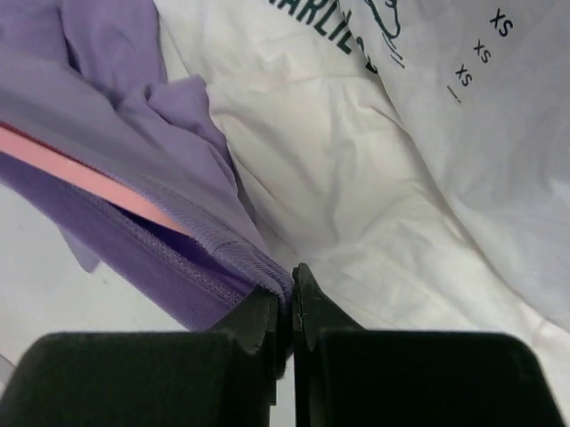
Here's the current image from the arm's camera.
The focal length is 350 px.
Depth comparison between pixel column 95, row 23 and pixel column 380, row 297: which is farther?

pixel column 95, row 23

what is distance between pixel column 95, row 23 and pixel column 380, row 297
[metres] Number only.

0.324

Depth of pixel column 346, row 173 from the viewer? [metres] Number only.

0.242

What is the direct line distance between pixel column 346, row 173 and pixel column 386, row 249? [metres] Number only.

0.059

How far is pixel column 337, row 125 from pixel column 333, row 311? [metres] Number only.

0.180

nearer the camera? pixel column 333, row 311 or pixel column 331, row 255

pixel column 333, row 311

Check whether the distance from the camera to pixel column 386, row 249 exceeds 0.42 m. (Y/N)

N.

Pixel column 337, row 125 — depth? [metres] Number only.

0.247

